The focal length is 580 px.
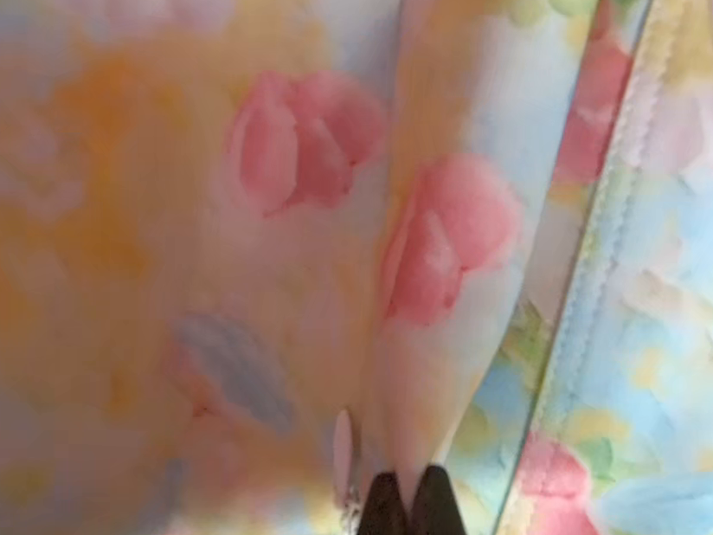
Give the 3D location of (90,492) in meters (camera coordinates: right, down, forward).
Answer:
(-0.050, 0.038, 0.124)

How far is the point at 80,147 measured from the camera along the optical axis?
12.2 cm

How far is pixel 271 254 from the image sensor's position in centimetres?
12.1

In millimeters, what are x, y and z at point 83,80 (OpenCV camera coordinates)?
(-55, -36, 121)

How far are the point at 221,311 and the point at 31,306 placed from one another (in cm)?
3.6

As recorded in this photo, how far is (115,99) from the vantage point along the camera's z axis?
121 mm

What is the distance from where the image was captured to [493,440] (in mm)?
111

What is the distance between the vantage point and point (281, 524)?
0.121 m

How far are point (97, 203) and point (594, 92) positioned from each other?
0.098 m

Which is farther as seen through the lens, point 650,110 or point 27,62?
point 27,62

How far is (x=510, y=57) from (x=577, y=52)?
1.3cm

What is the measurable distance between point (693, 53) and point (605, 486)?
7.6 centimetres

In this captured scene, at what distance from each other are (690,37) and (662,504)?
0.080 m

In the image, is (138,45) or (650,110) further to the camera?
(138,45)

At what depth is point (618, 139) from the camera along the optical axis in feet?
0.321

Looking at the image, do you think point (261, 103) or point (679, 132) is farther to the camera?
point (261, 103)

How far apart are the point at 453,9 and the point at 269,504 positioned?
0.092 m

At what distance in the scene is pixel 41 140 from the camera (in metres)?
0.121

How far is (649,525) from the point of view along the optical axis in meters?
0.113

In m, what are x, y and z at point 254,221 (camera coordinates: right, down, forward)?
(-0.020, -0.010, 0.121)

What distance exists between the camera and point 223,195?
12.1cm
